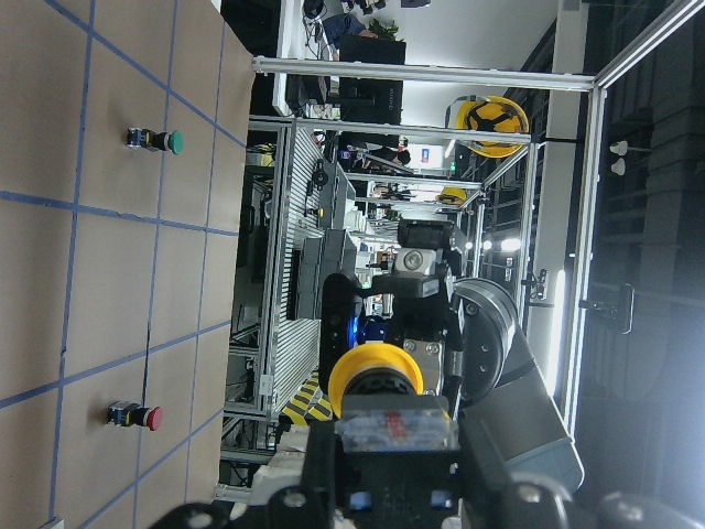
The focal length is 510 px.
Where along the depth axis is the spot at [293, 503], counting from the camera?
It's 10.9 cm away.
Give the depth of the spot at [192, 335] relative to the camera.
Its depth is about 113.9 cm.
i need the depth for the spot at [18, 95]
That's 57.6 cm.
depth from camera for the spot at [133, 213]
Its depth is about 85.1 cm.
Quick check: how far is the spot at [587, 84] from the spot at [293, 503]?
They're about 136.7 cm apart.
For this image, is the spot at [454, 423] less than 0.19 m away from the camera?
yes
